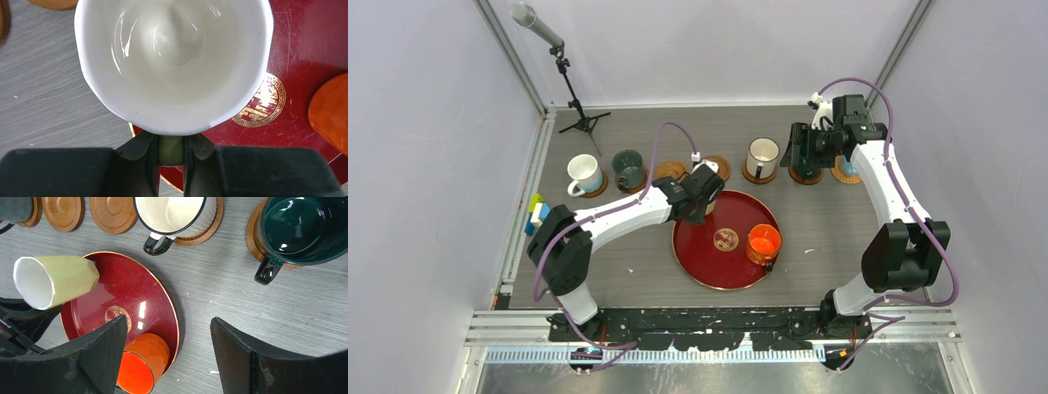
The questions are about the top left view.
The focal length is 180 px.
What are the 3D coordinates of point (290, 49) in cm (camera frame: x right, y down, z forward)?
(12.8, -5.5, 19.2)

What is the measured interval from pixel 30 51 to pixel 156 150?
0.22 meters

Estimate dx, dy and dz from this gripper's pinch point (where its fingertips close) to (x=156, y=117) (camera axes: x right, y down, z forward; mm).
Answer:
(-6, -9, -66)

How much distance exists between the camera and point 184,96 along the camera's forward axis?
90 mm

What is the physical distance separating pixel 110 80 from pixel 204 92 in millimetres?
45

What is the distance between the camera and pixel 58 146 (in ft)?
0.84

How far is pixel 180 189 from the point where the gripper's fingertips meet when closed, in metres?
0.13

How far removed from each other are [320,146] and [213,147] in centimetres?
23.0

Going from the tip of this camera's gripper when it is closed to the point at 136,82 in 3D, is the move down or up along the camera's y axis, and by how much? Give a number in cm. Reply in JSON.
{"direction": "up", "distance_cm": 2.7}

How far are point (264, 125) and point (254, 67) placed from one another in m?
0.17

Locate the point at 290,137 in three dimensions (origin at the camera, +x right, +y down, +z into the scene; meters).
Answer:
(0.150, 0.049, 0.226)

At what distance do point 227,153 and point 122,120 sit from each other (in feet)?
0.71

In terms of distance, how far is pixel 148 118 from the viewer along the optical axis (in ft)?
0.27

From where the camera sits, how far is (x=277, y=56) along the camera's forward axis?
195mm

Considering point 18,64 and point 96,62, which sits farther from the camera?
point 18,64

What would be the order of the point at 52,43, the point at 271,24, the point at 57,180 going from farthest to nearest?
the point at 52,43
the point at 271,24
the point at 57,180

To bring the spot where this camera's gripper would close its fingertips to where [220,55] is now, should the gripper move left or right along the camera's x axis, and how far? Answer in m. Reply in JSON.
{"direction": "right", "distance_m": 0.026}

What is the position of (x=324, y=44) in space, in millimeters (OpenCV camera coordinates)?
(163, -59, 189)

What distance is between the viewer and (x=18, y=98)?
0.23m

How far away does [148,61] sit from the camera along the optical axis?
0.342ft

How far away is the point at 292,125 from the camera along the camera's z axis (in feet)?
0.72

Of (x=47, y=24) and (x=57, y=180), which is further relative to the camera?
(x=47, y=24)

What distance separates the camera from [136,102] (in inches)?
3.32

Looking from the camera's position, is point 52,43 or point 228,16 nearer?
point 228,16

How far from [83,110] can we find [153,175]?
0.609 feet

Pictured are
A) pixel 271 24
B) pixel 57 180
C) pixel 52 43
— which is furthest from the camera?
pixel 52 43

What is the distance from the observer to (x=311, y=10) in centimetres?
17.9
